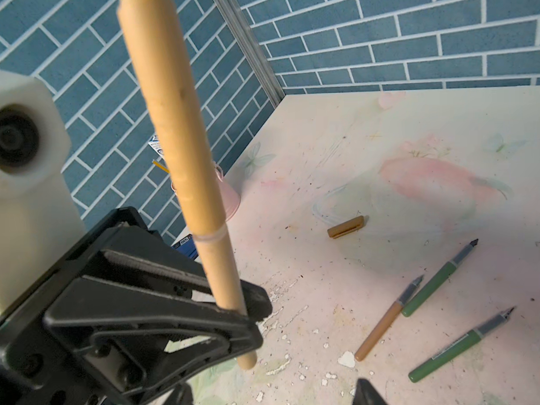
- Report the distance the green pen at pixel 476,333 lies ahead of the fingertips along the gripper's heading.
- 6.4 in
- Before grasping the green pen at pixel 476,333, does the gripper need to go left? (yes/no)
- no
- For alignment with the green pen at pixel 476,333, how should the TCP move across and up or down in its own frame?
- 8.5 in right / 5.5 in down
